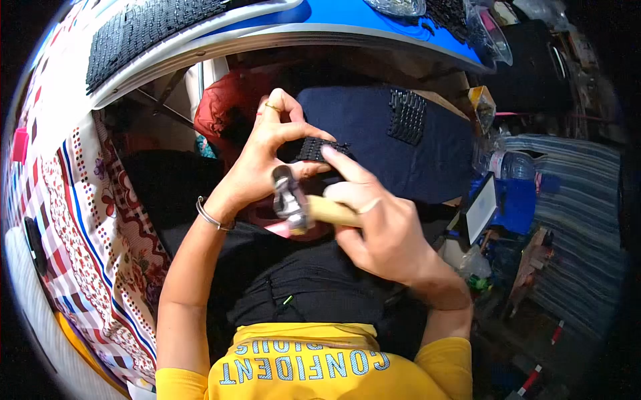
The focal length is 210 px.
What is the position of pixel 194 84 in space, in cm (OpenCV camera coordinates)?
(-46.2, -43.2, 57.2)

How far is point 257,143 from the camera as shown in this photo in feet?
0.612

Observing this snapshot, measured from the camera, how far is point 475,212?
70.6 cm

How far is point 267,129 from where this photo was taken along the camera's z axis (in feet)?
0.619

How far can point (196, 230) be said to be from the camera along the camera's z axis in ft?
0.703

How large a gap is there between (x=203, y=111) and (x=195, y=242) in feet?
1.373

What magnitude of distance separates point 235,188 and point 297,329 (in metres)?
0.227

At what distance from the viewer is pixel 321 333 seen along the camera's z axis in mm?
265

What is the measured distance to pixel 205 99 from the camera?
0.454 meters

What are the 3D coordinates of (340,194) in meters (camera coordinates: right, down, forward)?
(0.017, -0.005, 0.163)

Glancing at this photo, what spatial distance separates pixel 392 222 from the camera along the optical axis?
15.4 centimetres

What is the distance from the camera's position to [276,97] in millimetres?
189

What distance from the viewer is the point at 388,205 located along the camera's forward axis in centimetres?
15.8

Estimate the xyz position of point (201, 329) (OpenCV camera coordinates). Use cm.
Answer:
(-17.6, 19.2, 22.6)
